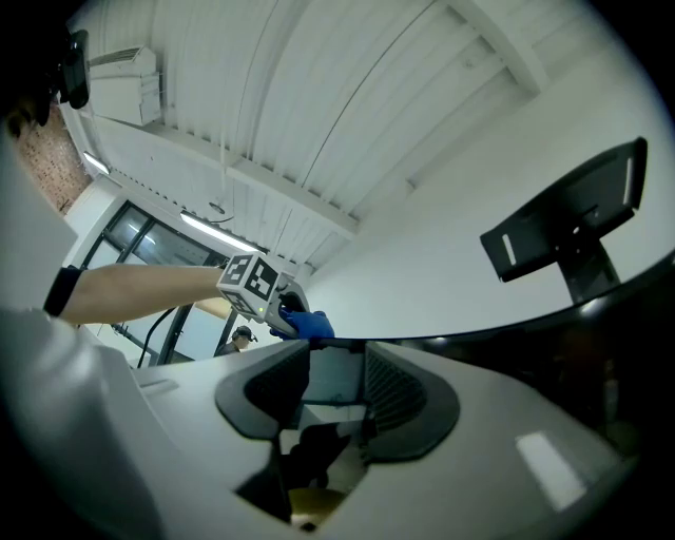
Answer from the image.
The Euclidean distance from the spot at (408, 258) to the cloth at (306, 325) measures 74 cm.
The spot at (248, 316) and the spot at (411, 264) are 81 cm apart.
Looking at the spot at (293, 255) and the cloth at (306, 325), the one further back is the spot at (293, 255).
In this image, the depth of the spot at (231, 322) is roughly 225 cm.
The distance separating the spot at (293, 255) and the spot at (350, 256) is roughly 134 cm.
Going straight from the spot at (324, 274) to the spot at (231, 322) covers 180 cm.
Looking at the spot at (248, 316) and the spot at (324, 274), the camera sits closer to the spot at (248, 316).
When the spot at (350, 256) and the spot at (408, 258) are compared by distance to the camera, the closer is the spot at (408, 258).
